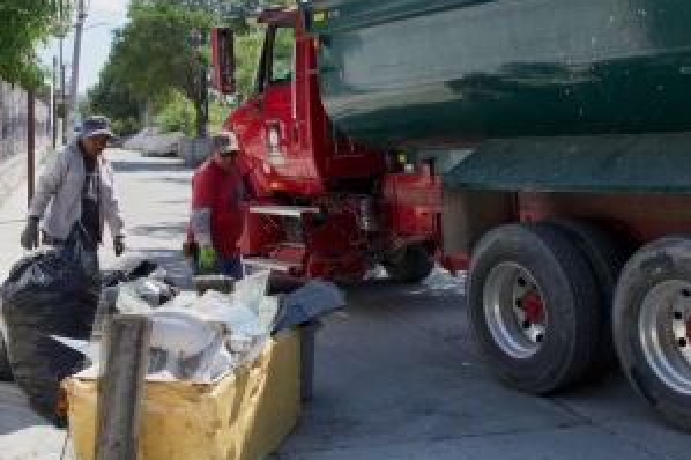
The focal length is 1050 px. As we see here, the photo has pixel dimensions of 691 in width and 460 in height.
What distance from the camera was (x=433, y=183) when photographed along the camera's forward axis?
755 centimetres

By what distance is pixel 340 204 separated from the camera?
8588 millimetres

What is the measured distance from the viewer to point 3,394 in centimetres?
620

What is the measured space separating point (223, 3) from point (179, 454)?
46883 mm

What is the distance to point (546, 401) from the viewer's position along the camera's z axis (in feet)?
19.5

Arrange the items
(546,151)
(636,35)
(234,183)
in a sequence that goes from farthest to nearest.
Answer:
(234,183) → (546,151) → (636,35)

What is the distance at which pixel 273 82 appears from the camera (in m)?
8.96

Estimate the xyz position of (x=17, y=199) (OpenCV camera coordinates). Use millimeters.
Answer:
(-6272, -597, 20449)

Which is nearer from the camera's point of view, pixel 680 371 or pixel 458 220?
pixel 680 371

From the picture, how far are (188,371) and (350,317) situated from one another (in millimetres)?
4151

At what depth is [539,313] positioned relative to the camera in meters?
6.10

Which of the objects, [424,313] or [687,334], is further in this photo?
[424,313]

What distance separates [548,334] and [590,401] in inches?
18.0

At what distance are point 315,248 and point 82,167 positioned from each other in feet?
8.89

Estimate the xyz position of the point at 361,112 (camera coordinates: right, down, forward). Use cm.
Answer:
(12, -87, 763)

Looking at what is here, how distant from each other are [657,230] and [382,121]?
2456 millimetres

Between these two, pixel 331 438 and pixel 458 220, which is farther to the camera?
pixel 458 220

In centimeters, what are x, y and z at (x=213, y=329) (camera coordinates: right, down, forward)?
(-57, 43, 461)

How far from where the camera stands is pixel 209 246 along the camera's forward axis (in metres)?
7.06

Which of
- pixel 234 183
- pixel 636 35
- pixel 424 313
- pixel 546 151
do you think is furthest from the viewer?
pixel 424 313

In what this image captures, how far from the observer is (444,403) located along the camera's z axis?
6011 mm

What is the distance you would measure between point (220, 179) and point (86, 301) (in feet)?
5.29

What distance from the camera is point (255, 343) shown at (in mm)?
4871
